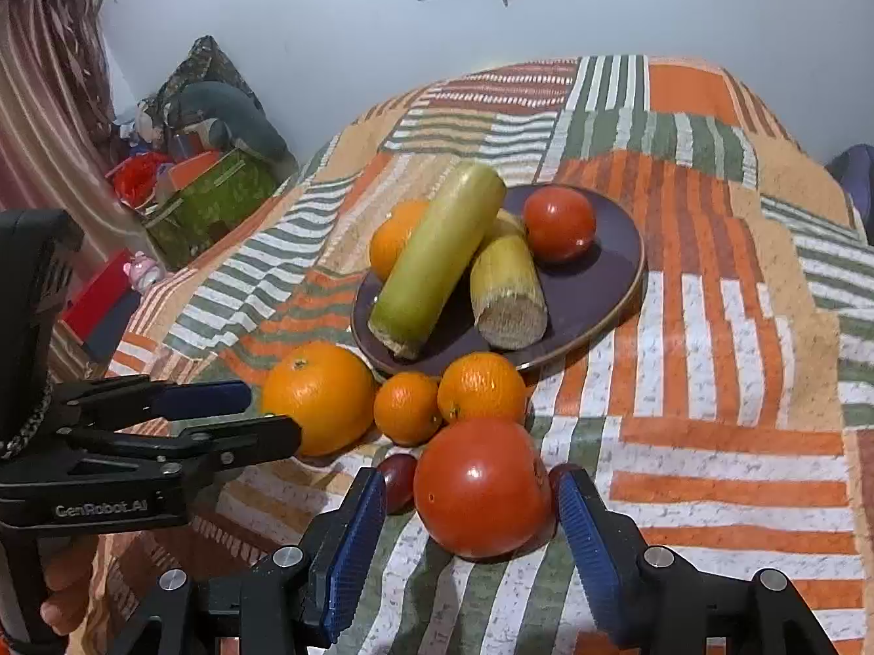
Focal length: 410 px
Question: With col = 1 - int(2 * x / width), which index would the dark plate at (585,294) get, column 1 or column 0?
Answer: column 0

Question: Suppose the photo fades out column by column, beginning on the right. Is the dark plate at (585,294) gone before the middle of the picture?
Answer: yes

